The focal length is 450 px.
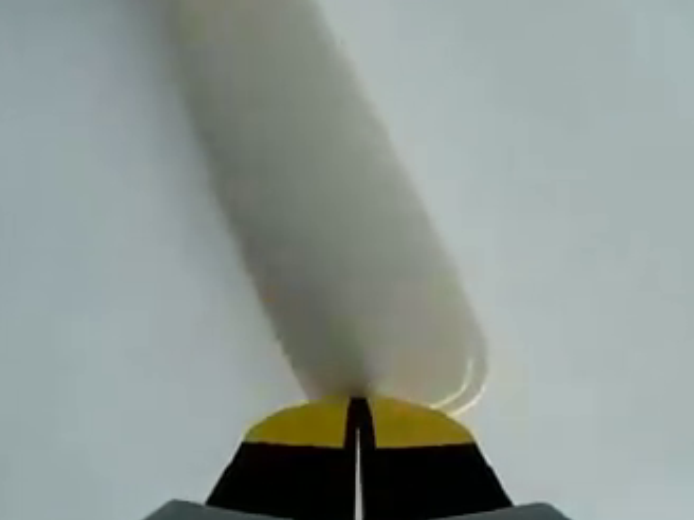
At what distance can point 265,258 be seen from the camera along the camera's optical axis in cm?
16.2

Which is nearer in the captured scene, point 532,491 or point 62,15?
point 532,491

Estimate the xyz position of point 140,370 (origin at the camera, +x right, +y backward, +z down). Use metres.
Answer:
(-0.083, -0.166, 0.047)

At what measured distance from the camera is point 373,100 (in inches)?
6.41

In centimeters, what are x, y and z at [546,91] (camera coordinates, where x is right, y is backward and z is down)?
(8.1, -15.7, -6.5)

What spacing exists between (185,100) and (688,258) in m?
0.223

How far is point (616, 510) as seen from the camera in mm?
148

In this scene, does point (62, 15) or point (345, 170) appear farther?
point (62, 15)

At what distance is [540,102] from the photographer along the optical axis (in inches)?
6.20

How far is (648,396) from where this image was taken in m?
0.149

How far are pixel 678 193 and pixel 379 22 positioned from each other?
0.483 feet

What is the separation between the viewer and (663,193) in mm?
152

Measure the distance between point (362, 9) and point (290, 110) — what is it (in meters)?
0.055

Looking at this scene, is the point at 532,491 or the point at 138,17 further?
the point at 138,17

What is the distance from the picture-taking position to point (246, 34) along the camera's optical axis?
0.165 m

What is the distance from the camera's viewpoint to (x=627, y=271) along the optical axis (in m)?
0.152

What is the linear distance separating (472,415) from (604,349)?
57 mm

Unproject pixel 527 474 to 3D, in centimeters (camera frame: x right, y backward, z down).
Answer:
(7.0, -15.2, 8.7)

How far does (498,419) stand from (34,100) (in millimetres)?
257

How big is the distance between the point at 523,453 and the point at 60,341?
19.9 centimetres

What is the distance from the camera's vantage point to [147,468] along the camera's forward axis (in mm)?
164
